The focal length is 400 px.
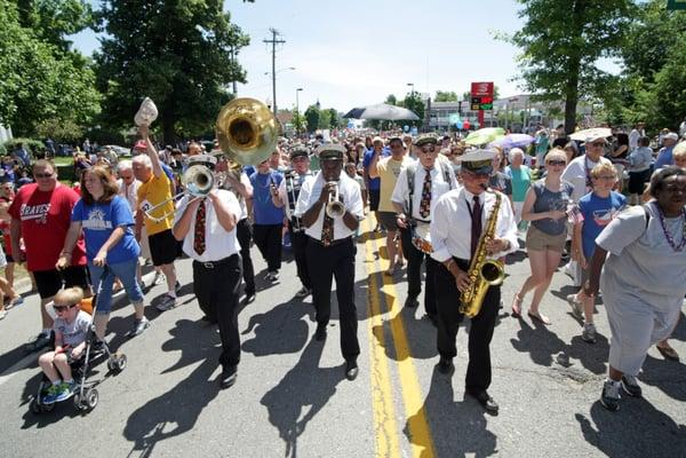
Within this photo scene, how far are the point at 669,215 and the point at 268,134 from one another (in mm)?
3565

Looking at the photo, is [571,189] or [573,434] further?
[571,189]

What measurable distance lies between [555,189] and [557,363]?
1.95 metres

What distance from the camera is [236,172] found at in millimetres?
5000

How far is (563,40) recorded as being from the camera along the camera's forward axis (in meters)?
16.6

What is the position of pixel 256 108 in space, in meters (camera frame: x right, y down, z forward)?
(-0.88, -1.23, 4.11)

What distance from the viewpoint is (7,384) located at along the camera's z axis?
4039 mm

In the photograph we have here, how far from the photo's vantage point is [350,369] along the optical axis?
3.89 meters

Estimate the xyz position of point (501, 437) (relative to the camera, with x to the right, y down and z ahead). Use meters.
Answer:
(1.17, 1.55, 2.98)

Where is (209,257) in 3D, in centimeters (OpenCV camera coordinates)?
(-126, 26, 380)

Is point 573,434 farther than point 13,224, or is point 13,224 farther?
point 13,224

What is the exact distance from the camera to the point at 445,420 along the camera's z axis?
318 cm

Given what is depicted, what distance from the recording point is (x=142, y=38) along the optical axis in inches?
1048

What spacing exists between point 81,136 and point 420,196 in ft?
181

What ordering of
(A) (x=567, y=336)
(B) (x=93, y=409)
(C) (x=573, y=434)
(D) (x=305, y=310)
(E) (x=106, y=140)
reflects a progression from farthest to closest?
(E) (x=106, y=140)
(D) (x=305, y=310)
(A) (x=567, y=336)
(B) (x=93, y=409)
(C) (x=573, y=434)

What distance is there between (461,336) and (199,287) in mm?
2900

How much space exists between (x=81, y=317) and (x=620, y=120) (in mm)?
46903

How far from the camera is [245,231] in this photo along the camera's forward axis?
235 inches

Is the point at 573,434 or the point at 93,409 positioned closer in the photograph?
the point at 573,434

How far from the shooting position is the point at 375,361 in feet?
13.5

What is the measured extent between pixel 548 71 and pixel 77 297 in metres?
19.3

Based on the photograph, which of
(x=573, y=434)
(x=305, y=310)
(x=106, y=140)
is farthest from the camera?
(x=106, y=140)

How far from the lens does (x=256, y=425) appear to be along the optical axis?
322 centimetres
